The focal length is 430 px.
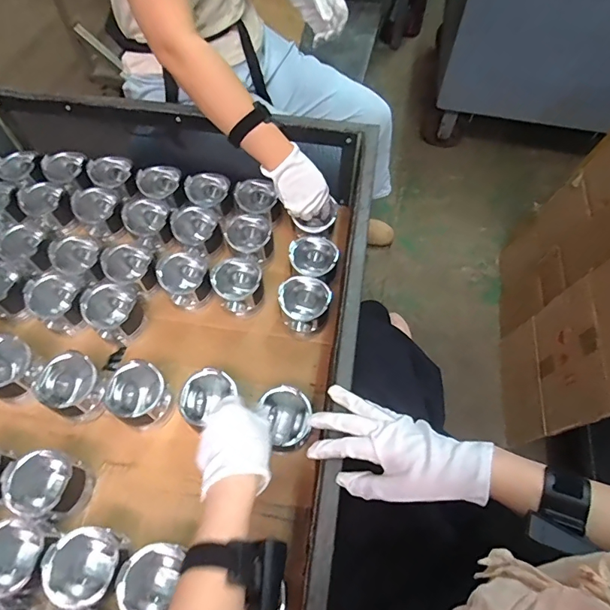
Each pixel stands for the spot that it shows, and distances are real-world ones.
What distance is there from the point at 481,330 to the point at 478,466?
0.923 meters

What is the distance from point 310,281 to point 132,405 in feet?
1.102

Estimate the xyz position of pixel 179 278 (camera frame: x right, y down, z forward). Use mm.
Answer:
(-220, -47, 755)

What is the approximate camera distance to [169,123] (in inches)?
33.08

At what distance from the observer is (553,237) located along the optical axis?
1.145m

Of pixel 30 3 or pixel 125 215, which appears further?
pixel 30 3

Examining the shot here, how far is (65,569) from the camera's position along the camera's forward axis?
53.4 cm

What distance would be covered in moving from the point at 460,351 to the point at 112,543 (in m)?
0.980

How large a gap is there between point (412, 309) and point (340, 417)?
0.861m

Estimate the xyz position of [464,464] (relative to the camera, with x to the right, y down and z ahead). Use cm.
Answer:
(14.6, 14.6, 39.5)

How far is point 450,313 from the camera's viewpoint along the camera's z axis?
127.6cm

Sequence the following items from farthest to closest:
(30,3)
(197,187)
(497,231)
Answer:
(30,3)
(497,231)
(197,187)

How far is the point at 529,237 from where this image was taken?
1.217 meters

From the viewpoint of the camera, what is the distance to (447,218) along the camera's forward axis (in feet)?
4.872

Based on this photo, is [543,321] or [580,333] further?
[543,321]

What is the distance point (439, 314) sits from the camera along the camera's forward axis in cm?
127.3

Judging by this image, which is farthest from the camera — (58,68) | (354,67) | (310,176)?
(58,68)

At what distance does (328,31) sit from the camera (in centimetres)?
73.1

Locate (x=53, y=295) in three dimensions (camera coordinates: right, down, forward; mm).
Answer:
(-414, -15, 709)

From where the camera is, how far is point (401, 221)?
145.6 centimetres

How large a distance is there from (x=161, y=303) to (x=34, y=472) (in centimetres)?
31.2

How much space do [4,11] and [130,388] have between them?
7.707ft

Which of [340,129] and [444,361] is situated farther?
[444,361]
